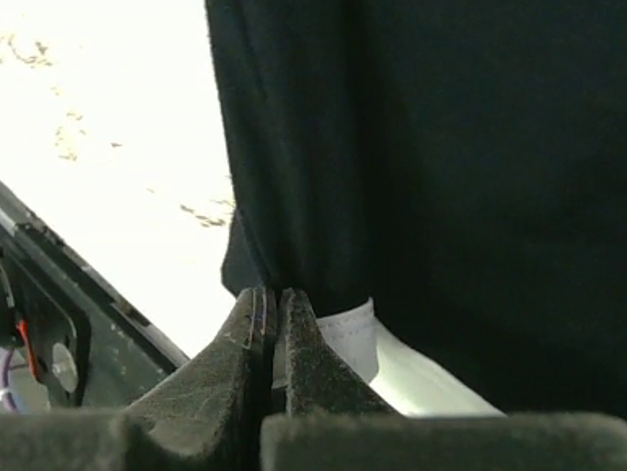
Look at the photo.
If I'm looking through this camera, how far away is the surface at (x=392, y=13) in cm? Tell me briefly. It's 16.8 cm away.
Estimate the true distance between the surface at (x=299, y=172) and the surface at (x=392, y=13). Use cm. Tell me briefly. It's about 5.4 cm.
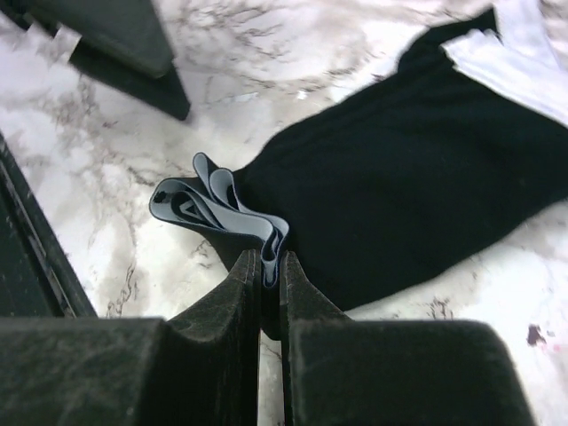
If I'm looking through this camera, how far away is the surface at (x=324, y=79) in cm? Tell me briefly. It's 21.7 cm away.
Estimate the true distance between the surface at (x=393, y=232) and the surface at (x=260, y=59). Use cm. Tell me briefly. It's about 16.4 cm.
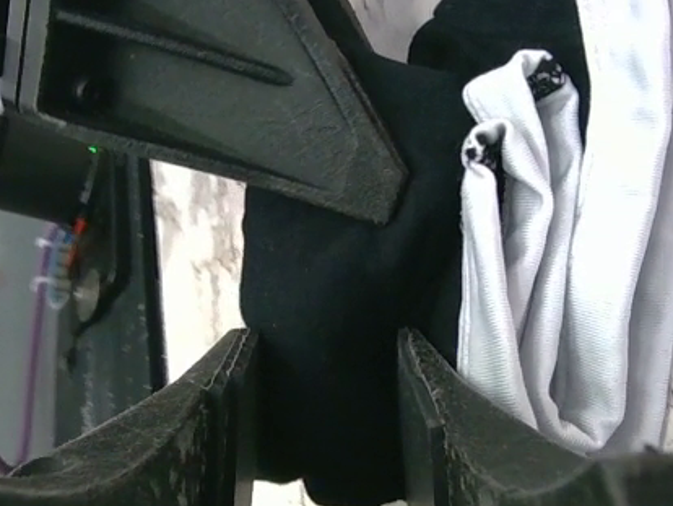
If I'm looking through this camera, how far away is the surface at (x=86, y=222) in cm? Tell me briefly. It's 39.8 cm away.
Estimate the true distance between the surface at (x=646, y=326) and the surface at (x=581, y=189). Use cm. Tell me briefly. It's about 2.7 cm.
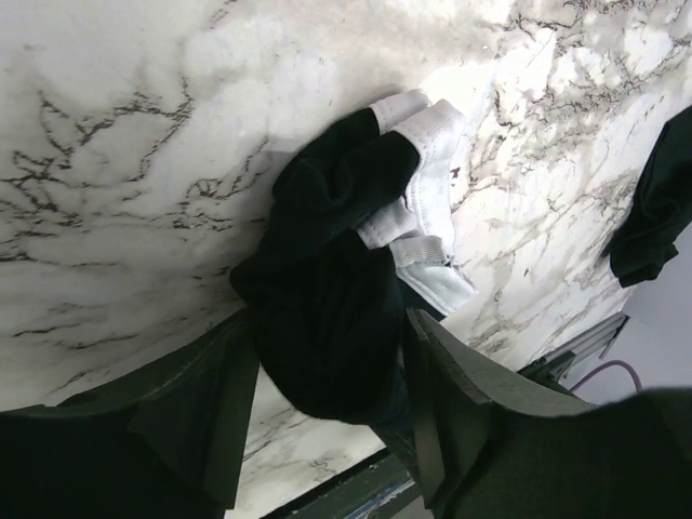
If I'm looking through this camera, how far away is the surface at (x=662, y=243) in cm? Tell me briefly. It's 37.9 cm away.
Estimate the true distance between the surface at (x=160, y=366) and the surface at (x=63, y=238). Use cm. Tell me briefly. It's about 3.9 cm.
